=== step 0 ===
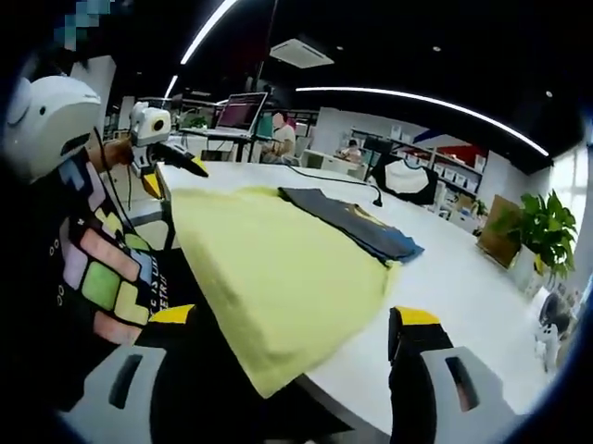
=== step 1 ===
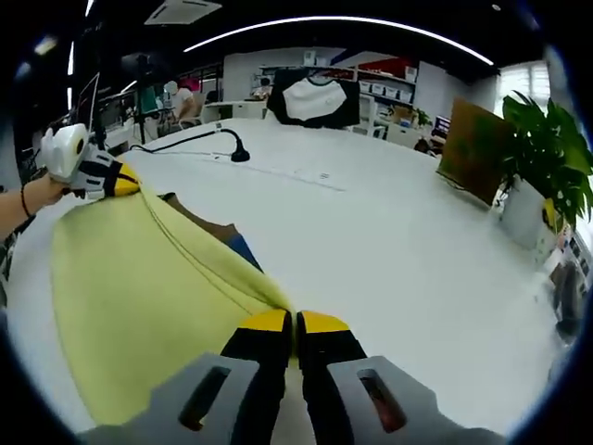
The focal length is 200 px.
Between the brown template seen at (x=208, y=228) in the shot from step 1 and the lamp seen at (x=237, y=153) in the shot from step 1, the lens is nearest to the brown template.
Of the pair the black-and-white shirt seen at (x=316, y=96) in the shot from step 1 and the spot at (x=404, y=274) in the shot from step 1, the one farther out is the black-and-white shirt seen at (x=316, y=96) in the shot from step 1.
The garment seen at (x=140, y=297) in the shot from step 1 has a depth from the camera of 0.111 metres.
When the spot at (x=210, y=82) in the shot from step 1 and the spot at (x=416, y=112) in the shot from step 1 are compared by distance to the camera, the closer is the spot at (x=416, y=112) in the shot from step 1.
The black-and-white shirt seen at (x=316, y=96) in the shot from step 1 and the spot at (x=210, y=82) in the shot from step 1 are 6.139 metres apart.
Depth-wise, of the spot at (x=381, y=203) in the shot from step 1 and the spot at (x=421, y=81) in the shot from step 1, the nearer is the spot at (x=381, y=203) in the shot from step 1.
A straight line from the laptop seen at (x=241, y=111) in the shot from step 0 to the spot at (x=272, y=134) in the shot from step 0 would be 1.152 metres long.
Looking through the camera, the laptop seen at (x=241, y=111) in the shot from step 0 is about 0.910 metres away.
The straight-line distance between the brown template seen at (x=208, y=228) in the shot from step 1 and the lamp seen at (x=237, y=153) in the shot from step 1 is 0.216 metres.
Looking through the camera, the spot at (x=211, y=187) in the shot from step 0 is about 0.415 metres away.
